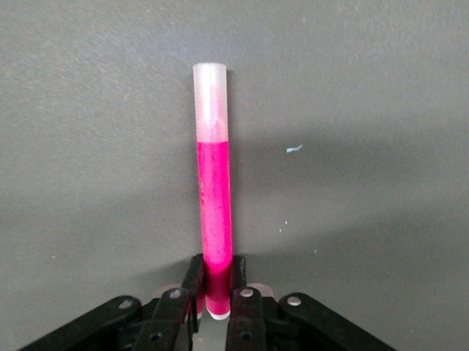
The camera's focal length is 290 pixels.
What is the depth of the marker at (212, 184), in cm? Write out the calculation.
True size ~ 13.0 cm
Edges: (211, 63), (215, 319)
Apparent size = sqrt((215 - 211)**2 + (319 - 63)**2) = 256 px
Distance = focal length * true size / apparent size = 290 * 13.0 / 256 = 14.7 cm
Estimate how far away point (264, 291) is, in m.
0.161
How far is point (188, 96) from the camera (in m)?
0.143
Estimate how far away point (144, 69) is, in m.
0.140
